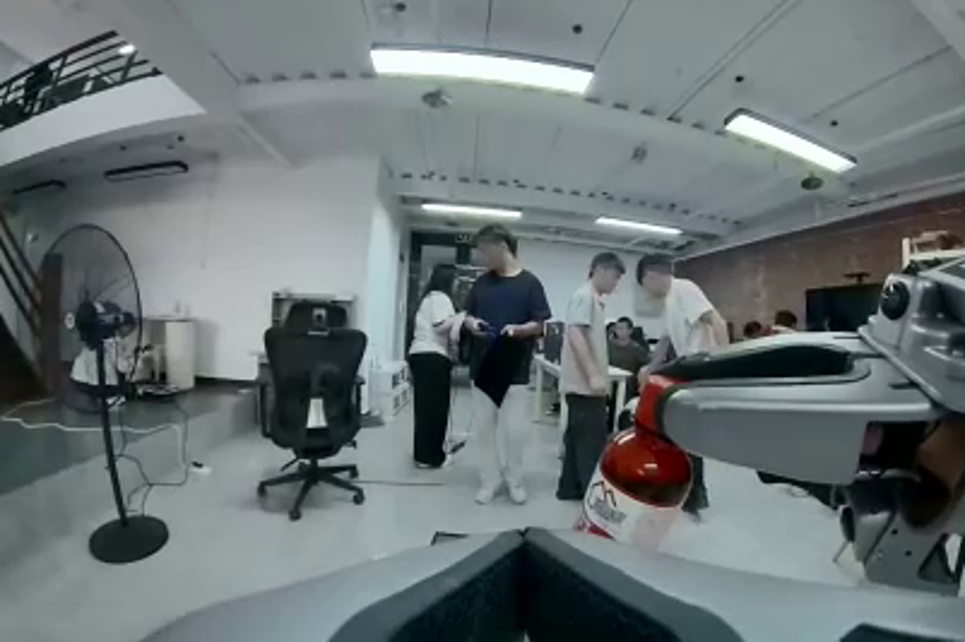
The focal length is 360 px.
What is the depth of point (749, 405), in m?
0.12
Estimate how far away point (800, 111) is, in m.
2.14
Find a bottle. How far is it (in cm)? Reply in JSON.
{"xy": [641, 484], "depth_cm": 15.4}
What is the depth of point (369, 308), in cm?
371.6
